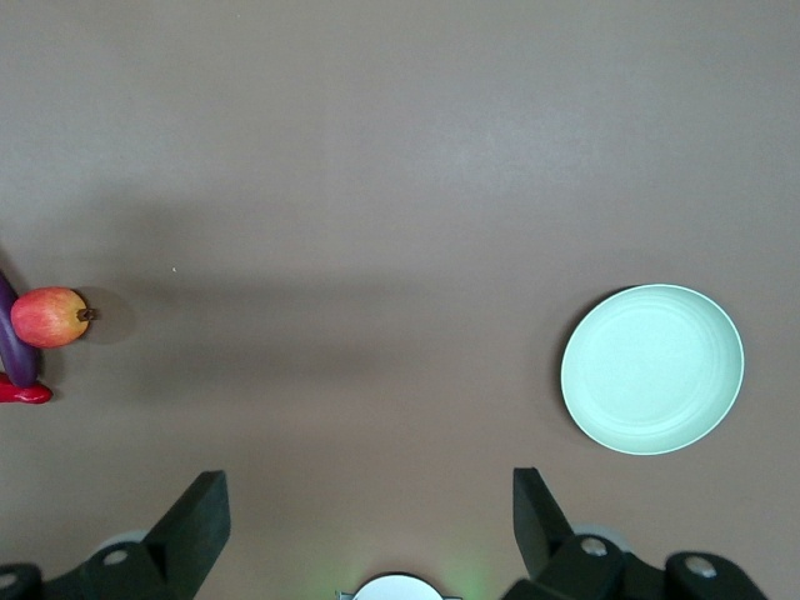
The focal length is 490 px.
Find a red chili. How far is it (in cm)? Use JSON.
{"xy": [38, 394], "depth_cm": 64.1}
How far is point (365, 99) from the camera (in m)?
0.578
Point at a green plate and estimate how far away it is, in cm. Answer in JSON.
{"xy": [654, 361], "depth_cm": 61.6}
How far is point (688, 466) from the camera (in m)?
0.648
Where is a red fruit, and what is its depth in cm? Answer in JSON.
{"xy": [51, 318], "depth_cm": 58.9}
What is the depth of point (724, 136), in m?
0.565
